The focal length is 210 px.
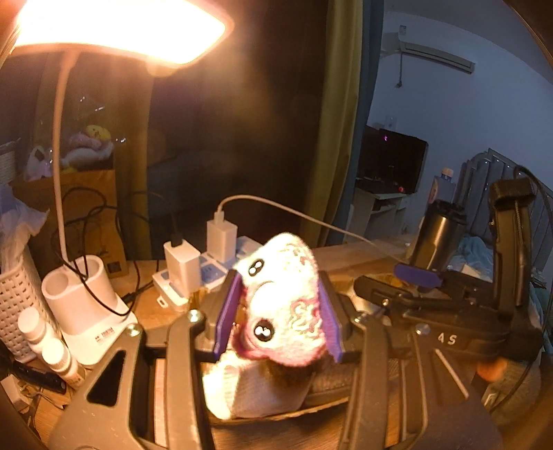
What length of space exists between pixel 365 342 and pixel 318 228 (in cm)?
89.1

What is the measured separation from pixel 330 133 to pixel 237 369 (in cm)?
82.5

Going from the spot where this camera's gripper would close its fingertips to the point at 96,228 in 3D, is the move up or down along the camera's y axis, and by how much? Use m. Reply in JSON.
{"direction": "up", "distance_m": 0.028}

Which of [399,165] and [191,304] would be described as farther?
[399,165]

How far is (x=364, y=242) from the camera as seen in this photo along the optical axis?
19.04 inches

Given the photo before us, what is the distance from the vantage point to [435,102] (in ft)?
4.196

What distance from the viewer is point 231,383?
0.374 feet

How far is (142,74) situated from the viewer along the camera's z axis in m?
0.223

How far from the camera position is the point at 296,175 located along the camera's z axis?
0.887 m

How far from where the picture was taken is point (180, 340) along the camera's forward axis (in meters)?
0.061

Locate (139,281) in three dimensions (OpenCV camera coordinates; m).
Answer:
(-0.178, 0.076, 0.228)

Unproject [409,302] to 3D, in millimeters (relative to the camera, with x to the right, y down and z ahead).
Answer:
(91, 53, 114)

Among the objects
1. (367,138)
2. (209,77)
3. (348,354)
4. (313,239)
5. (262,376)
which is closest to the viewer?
(348,354)

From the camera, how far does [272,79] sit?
64.4 centimetres

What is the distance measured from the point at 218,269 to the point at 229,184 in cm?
46.5

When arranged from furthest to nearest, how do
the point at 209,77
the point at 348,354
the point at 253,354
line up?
the point at 209,77
the point at 253,354
the point at 348,354

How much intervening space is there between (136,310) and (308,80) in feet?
3.073

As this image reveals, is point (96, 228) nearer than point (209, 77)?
Yes

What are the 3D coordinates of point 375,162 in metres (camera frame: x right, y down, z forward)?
(0.817, -0.494, 1.539)

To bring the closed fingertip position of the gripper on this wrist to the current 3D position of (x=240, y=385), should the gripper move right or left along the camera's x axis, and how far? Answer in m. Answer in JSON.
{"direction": "left", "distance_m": 0.024}

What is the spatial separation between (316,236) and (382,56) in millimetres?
2016

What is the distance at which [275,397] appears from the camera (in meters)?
0.126

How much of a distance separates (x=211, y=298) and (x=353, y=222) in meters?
1.173

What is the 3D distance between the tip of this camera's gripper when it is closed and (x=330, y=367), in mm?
114

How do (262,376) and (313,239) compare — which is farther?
(313,239)

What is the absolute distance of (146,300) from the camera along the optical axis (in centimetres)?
23.4

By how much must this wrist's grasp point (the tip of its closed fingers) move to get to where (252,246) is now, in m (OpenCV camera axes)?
(-0.039, 0.004, 0.230)
